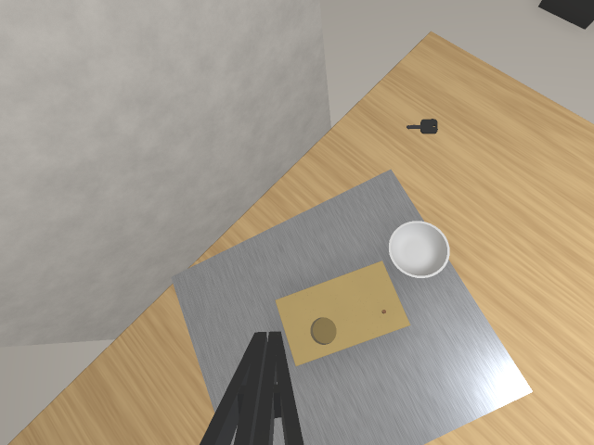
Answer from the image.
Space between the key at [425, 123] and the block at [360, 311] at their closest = 224 millimetres
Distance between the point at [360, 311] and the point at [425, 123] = 316 millimetres
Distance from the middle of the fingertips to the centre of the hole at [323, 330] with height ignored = 8 millimetres
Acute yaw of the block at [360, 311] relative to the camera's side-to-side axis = 19°
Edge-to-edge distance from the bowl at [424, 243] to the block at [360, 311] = 13 millimetres
